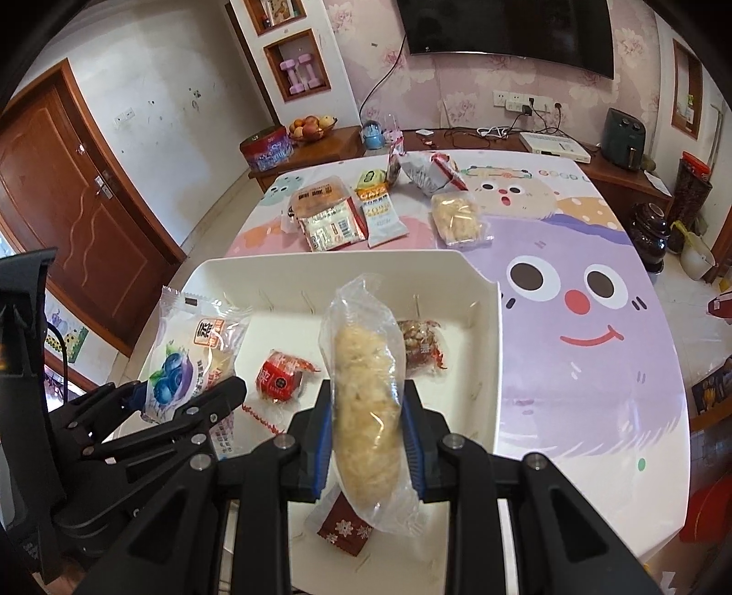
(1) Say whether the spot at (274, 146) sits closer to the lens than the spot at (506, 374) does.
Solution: no
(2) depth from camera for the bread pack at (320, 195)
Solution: 39.2 centimetres
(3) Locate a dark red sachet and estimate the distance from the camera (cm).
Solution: (343, 531), 17.2 centimetres
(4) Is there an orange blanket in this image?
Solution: no
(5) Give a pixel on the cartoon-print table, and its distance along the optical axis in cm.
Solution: (572, 366), 20.8 centimetres
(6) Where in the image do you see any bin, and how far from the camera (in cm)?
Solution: (320, 270), 25.5 centimetres
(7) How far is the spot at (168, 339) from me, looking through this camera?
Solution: 14.2 centimetres
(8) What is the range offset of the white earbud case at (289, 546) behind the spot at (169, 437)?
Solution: no white earbud case visible
